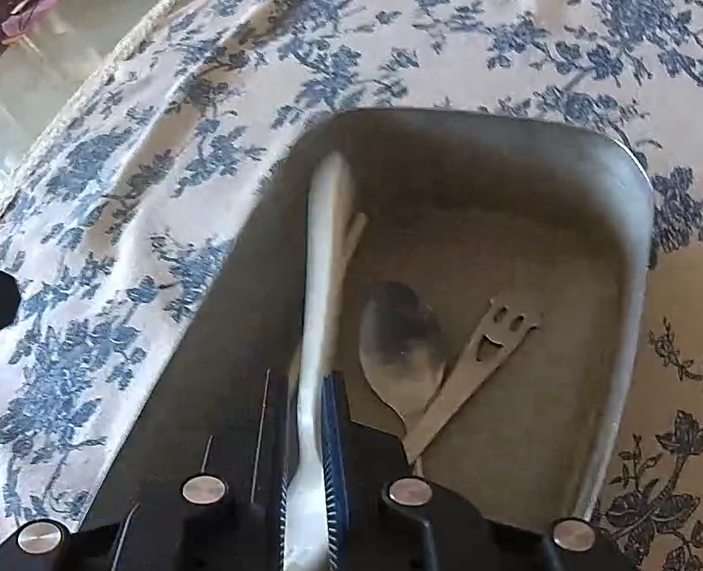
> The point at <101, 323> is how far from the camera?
About 23.8 cm
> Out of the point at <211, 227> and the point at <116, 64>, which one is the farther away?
The point at <116, 64>
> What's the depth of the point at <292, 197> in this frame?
About 18.4 cm
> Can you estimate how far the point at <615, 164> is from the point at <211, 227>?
About 18.6 cm
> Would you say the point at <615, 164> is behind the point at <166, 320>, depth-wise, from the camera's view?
No
